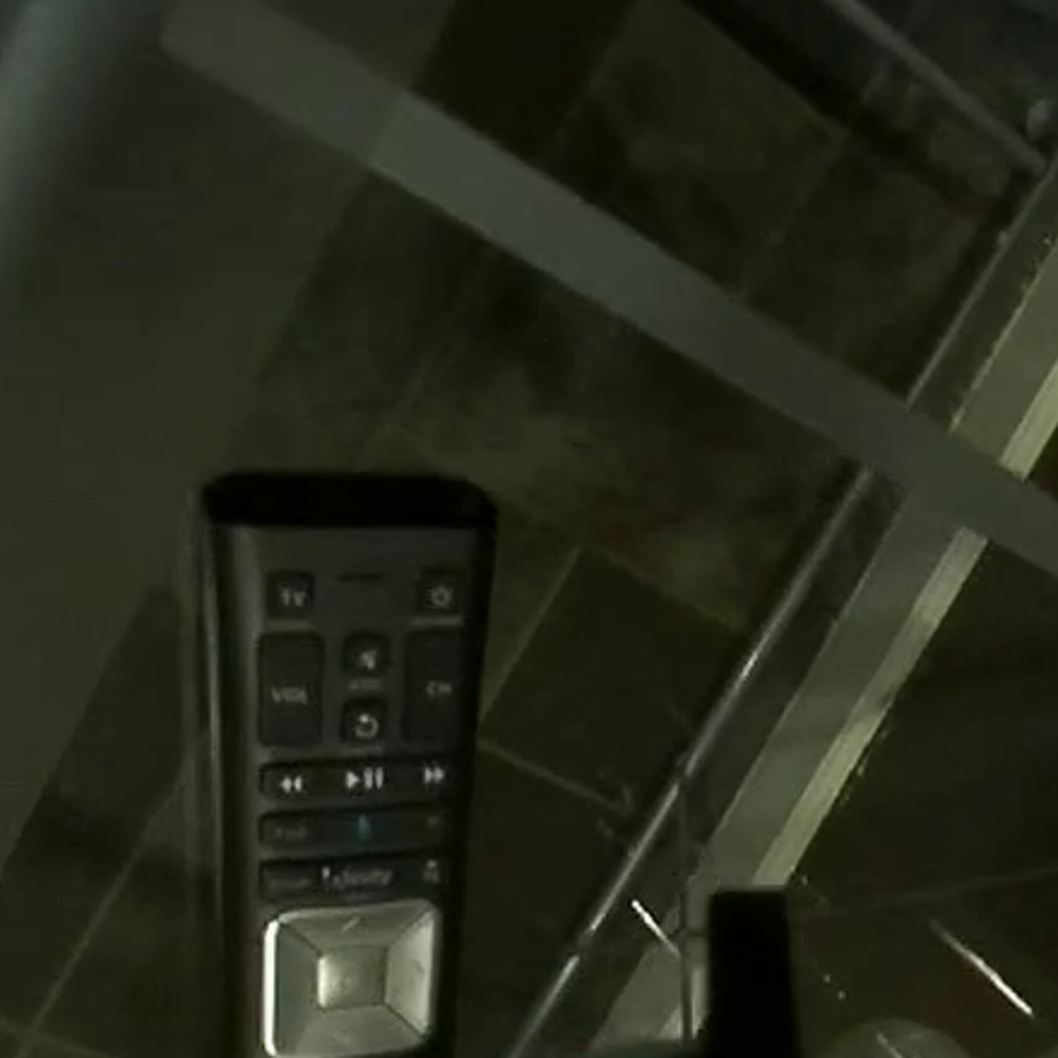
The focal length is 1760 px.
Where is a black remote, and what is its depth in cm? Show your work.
Pixel: (345, 559)
Opposite edges: (222, 846), (462, 846)
Apparent size = 462 - 222 = 240 px
True size ≈ 4.4 cm
Distance = focal length × true size / apparent size = 1760 × 4.4 / 240 = 32.3 cm
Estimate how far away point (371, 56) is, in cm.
31.0
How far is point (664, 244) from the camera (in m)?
0.347
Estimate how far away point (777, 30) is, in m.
0.338
